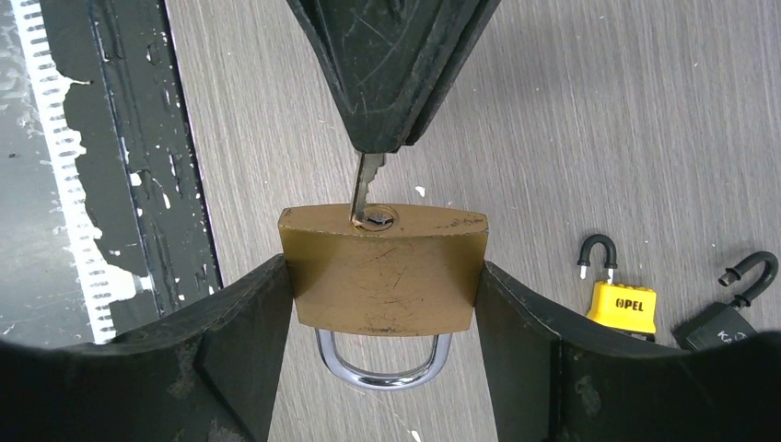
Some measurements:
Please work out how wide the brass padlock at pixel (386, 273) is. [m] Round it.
0.06 m
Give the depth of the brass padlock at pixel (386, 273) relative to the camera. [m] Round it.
0.13 m
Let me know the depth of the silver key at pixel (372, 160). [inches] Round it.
4 in
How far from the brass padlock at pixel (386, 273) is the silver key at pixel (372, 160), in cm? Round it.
4 cm
